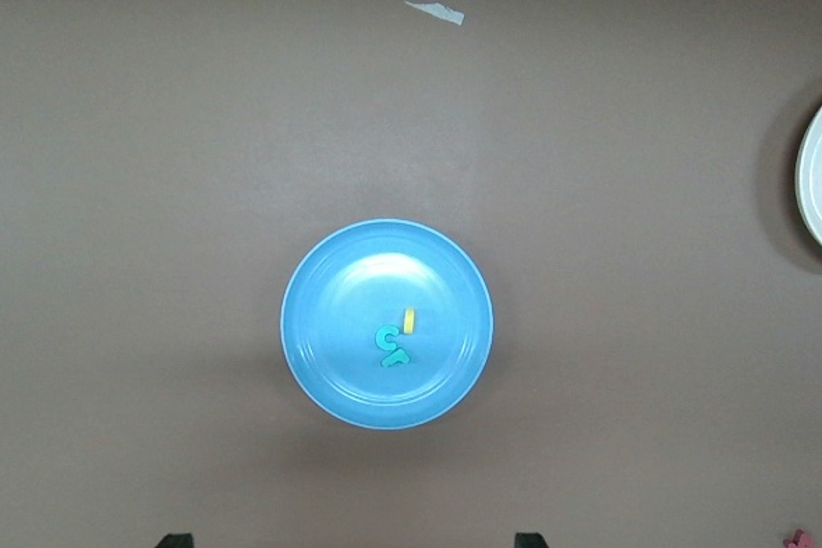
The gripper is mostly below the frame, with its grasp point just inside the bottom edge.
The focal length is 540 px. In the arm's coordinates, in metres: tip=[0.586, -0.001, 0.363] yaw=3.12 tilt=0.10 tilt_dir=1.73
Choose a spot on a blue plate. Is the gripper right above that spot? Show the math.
Blue plate: at (344, 370)
Where the gripper would land: (372, 336)
Offset right in the picture ≈ -0.028 m
Offset up in the picture ≈ -0.033 m
Picture right, in the arm's axes = (cos(yaw), sin(yaw)) = (cos(3.12), sin(3.12)) = (-1.000, 0.022)
Picture up, in the arm's axes = (-sin(yaw), cos(yaw)) = (-0.022, -1.000)
Move = offset right · picture right + offset up · picture up = -0.028 · (-1.000, 0.022) + (-0.033) · (-0.022, -1.000) = (0.029, 0.032) m
Goal = tip + move = (0.586, -0.001) + (0.029, 0.032) = (0.615, 0.031) m
Distance to move = √(0.029² + 0.032²) = 0.043 m
Lined up (within 0.02 m)? 0.043 ≥ 0.02, so no
